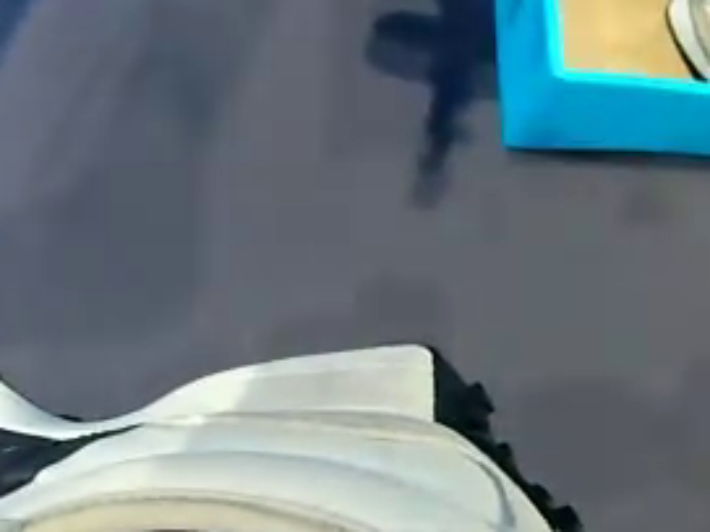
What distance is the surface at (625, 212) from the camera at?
approximately 16.0 inches
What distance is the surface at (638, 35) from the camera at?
approximately 16.5 inches
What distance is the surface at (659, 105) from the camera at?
approximately 12.1 inches
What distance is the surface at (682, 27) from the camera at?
approximately 15.8 inches
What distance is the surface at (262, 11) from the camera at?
approximately 17.9 inches
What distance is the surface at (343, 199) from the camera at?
approximately 16.8 inches
